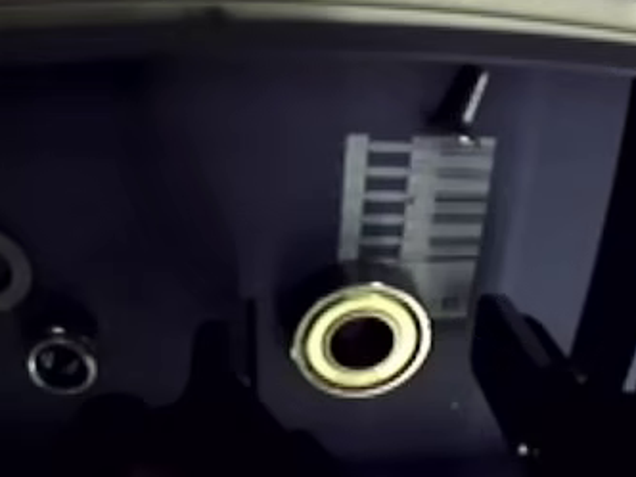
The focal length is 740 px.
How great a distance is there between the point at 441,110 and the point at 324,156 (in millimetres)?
29

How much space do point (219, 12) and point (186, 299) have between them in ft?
0.23

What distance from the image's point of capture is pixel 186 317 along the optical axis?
183mm

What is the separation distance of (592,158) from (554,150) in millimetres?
11

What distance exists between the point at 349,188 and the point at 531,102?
0.05 meters

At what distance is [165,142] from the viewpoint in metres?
0.16

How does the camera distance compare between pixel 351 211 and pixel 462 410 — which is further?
pixel 462 410

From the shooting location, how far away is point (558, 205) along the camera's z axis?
0.18 metres

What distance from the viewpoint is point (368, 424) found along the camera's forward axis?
20.6cm

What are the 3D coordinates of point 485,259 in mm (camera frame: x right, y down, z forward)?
(43, 5, 184)

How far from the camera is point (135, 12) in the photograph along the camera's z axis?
15.4 cm

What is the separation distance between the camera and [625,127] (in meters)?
0.17

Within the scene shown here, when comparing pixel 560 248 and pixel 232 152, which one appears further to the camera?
pixel 560 248

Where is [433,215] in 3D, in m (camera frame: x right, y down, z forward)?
(0.028, -0.006, 0.176)

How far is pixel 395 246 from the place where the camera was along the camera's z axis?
0.589 feet

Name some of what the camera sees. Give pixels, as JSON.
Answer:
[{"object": "small shiny ring", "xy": [62, 361]}]

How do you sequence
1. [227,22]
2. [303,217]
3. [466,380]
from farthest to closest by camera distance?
1. [466,380]
2. [303,217]
3. [227,22]

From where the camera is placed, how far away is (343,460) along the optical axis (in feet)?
0.68
